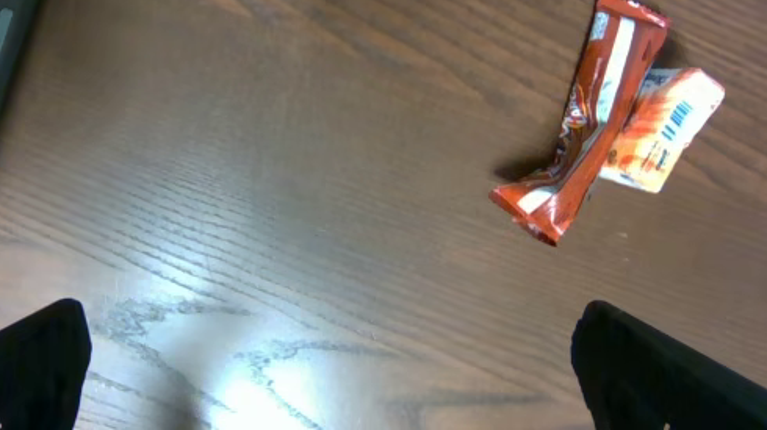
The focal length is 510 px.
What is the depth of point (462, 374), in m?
0.355
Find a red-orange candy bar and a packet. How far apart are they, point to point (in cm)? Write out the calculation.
Red-orange candy bar: at (542, 200), depth ~ 31.2 cm
Packet: at (678, 100), depth ~ 29.6 cm
Offset across the image ~ 9.5 cm
Depth offset = 31.2 - 29.6 = 1.6 cm
Total distance = sqrt(offset across the image**2 + depth offset**2) = sqrt(9.5**2 + 1.6**2) = 9.6 cm
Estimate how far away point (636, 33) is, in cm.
33.0
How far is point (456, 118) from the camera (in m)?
0.340
